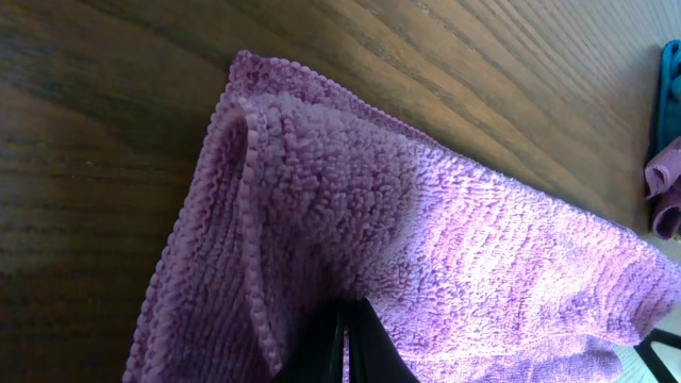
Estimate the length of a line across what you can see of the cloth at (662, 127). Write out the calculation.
Actual size ≈ 18.8 cm
Endpoints: (662, 54), (662, 237)
Size in pixels = 237 - 54 = 183 px
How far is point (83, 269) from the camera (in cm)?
6.3
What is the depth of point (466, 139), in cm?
13.9
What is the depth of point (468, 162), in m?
0.120
